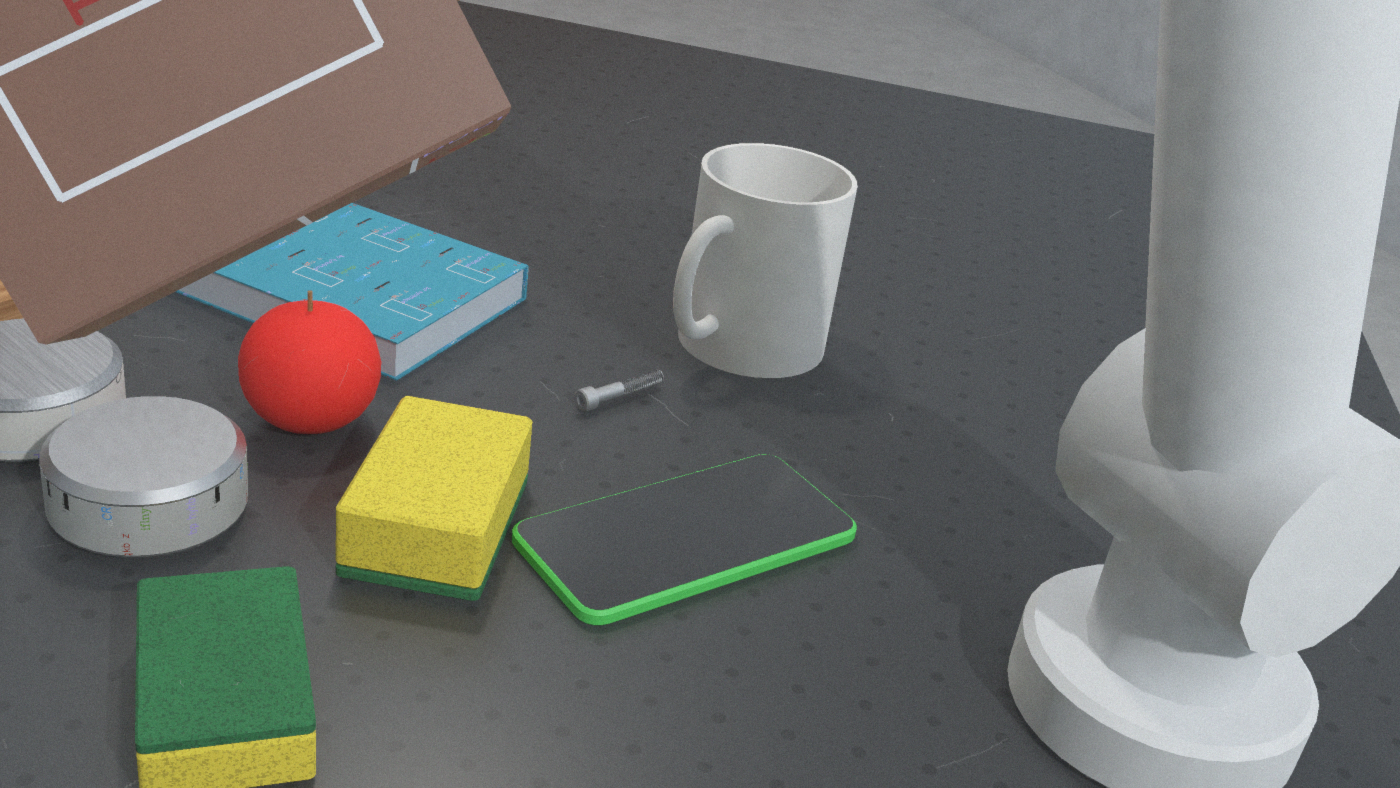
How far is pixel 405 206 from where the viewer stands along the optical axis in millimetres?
962

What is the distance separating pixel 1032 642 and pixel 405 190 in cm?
57.4

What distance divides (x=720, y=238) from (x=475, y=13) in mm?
675

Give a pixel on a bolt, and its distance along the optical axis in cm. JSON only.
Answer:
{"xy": [616, 389], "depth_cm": 77.2}

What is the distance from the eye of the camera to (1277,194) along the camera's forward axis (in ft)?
1.426

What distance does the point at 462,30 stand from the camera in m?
0.255

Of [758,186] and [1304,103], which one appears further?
[758,186]

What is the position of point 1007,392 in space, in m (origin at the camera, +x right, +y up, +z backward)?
(0.182, 0.001, -0.847)

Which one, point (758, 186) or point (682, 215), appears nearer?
point (758, 186)

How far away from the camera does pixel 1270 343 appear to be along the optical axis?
1.540 ft

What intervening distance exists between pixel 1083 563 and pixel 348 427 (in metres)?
0.372

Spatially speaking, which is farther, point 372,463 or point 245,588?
point 372,463

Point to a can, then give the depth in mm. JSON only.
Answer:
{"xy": [144, 477], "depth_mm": 605}

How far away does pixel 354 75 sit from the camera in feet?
0.824

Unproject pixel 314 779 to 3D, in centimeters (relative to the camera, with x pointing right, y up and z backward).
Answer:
(-14.0, -14.0, -52.0)

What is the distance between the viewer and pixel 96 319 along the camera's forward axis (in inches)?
9.69

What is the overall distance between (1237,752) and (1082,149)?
79.8 centimetres

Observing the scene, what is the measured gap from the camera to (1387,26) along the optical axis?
40.4cm

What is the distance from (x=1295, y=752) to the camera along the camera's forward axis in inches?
22.22
